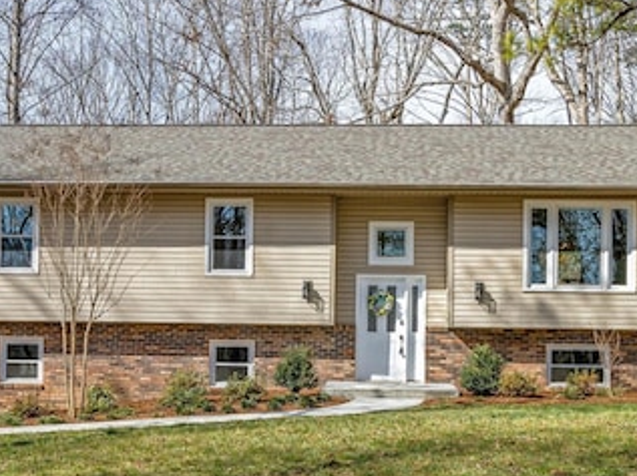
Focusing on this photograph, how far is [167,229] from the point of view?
17491 millimetres

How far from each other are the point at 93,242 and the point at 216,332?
2809 mm

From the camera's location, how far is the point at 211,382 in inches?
683

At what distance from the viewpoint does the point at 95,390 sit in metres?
16.2

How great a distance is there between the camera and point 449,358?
56.6ft

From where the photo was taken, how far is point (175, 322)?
678 inches

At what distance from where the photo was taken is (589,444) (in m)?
9.63

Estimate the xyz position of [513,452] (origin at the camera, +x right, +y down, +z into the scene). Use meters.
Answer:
(1.97, 2.17, 9.29)

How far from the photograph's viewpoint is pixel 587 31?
849cm

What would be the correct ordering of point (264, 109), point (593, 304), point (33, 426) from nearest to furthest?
1. point (33, 426)
2. point (593, 304)
3. point (264, 109)

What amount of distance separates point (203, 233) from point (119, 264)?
166 cm

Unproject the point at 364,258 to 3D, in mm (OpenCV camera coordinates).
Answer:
(870, 391, 17652)

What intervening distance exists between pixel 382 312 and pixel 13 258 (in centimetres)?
702

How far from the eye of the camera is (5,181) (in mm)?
16954

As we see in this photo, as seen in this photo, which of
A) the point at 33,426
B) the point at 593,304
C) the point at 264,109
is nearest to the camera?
the point at 33,426

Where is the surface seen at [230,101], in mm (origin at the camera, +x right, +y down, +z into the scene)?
(-2803, -4284, 29943)

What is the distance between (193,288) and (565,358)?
7009mm

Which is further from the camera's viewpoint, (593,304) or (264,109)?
(264,109)

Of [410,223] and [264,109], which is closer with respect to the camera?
[410,223]

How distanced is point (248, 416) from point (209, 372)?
3.58 meters

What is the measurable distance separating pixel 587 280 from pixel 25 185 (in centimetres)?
1034

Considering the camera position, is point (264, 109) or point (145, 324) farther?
point (264, 109)

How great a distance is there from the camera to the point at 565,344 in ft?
56.0
